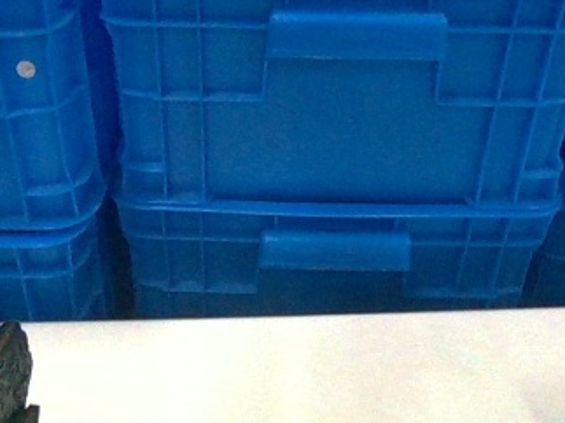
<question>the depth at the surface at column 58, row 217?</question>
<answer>Roughly 17.4 inches from the viewpoint.</answer>
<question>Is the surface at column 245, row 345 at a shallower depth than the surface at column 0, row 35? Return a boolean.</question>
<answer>false</answer>
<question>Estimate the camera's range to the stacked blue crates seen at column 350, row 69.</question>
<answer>Around 16.8 inches.</answer>
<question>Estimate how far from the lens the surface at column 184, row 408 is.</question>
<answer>It's about 15.9 inches away.</answer>
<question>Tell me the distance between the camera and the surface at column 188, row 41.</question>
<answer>Around 16.4 inches.</answer>
